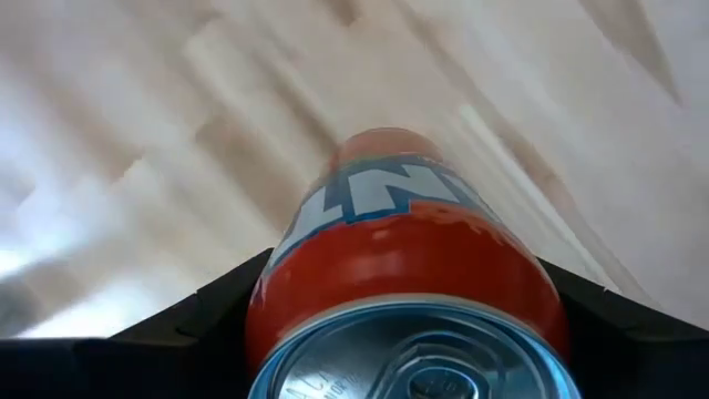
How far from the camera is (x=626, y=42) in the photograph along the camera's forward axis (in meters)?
0.239

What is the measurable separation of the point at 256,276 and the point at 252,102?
217mm

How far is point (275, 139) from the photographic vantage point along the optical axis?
27.5 centimetres

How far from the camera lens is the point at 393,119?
264 mm

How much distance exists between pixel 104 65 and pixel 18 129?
9.6 centimetres

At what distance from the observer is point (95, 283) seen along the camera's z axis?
31.4 cm

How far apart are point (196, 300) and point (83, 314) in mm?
340

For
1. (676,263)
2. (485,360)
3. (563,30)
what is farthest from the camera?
(676,263)

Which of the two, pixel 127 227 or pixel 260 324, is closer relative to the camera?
pixel 260 324

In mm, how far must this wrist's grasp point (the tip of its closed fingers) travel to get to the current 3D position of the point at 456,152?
176

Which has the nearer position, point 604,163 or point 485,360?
point 485,360

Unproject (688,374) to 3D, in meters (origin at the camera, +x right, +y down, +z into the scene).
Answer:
(0.046, 0.024, 0.049)

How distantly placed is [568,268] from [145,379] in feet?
0.973

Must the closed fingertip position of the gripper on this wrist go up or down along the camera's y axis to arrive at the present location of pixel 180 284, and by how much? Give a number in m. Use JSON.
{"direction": "down", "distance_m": 0.051}

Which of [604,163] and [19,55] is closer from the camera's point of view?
[604,163]

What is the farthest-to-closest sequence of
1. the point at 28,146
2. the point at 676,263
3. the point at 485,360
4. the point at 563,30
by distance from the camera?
1. the point at 28,146
2. the point at 676,263
3. the point at 563,30
4. the point at 485,360

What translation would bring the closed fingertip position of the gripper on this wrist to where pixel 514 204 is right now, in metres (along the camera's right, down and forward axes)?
(0.108, -0.018, 0.158)

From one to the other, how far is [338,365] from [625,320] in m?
0.051

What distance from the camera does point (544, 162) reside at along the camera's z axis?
25.9 centimetres

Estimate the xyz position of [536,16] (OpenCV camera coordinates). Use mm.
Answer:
(122, -127, 241)

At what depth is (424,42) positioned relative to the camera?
25.1cm

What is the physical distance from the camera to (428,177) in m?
0.081

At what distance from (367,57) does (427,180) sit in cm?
20.4

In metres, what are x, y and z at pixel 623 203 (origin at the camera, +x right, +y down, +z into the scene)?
(0.195, 0.001, 0.259)

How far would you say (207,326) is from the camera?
0.062 m

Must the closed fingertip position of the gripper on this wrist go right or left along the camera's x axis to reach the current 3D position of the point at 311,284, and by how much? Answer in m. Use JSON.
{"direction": "left", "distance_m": 0.017}

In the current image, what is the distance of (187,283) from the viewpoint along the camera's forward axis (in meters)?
0.306
